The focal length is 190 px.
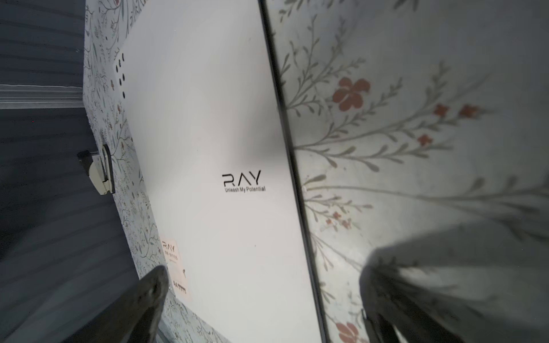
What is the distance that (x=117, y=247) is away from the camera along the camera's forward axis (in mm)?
651

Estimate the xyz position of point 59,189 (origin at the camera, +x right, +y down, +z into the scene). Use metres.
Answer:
(-0.624, 0.065, 0.582)

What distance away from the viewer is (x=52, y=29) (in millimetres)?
421

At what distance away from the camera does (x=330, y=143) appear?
95mm

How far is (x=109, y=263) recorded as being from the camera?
0.63 meters

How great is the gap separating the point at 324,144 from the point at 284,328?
0.14 metres

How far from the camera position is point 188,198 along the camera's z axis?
0.20 meters

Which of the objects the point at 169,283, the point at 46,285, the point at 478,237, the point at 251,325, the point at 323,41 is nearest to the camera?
the point at 478,237

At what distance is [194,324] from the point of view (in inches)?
12.31

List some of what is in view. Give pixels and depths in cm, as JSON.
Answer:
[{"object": "stapler", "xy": [101, 169], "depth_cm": 51.8}]

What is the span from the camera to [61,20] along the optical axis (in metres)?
0.41

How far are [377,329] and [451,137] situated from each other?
7.8 cm

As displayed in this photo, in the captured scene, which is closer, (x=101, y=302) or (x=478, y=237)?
(x=478, y=237)

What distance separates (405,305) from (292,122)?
87 millimetres

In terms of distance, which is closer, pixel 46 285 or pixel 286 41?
pixel 286 41

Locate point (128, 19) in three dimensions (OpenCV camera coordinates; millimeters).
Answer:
(-161, -165, 227)

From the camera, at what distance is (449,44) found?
6.1 centimetres

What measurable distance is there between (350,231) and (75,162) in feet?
2.74
